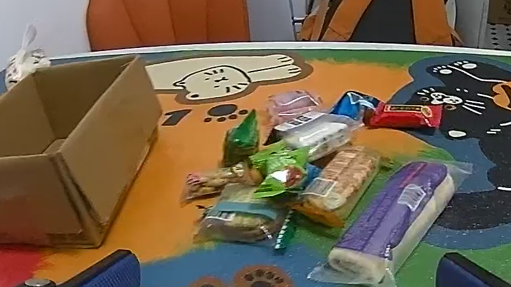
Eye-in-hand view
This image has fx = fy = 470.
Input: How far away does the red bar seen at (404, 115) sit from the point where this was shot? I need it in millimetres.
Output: 462 mm
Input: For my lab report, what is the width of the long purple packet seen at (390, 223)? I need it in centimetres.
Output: 4.5 cm
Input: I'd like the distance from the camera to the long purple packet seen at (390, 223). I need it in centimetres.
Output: 31.0 cm
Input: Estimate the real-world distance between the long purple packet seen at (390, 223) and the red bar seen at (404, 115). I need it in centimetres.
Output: 18.0 cm
